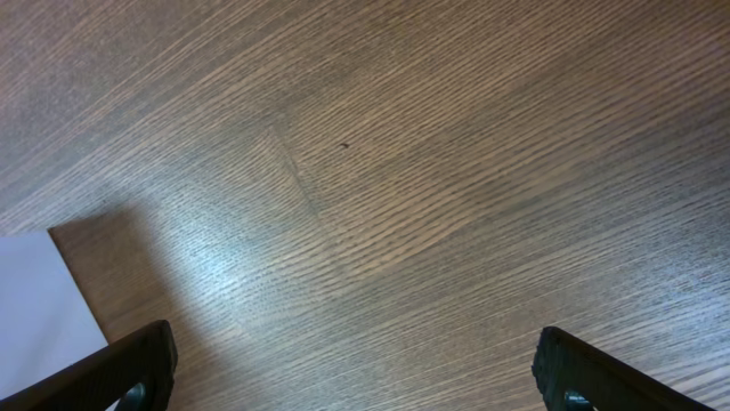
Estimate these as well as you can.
(1) Work out how far the spot at pixel (181, 81) is from the camera's viewpoint. Report lengths in centimetres.
Solution: 21.3
(2) how far away is the spot at pixel (302, 271) from the camera in this shot
Report lengths in centimetres.
Solution: 21.2
(3) how far away is the spot at pixel (113, 101) from the camera in this shot
Report lengths in centimetres.
Solution: 22.1
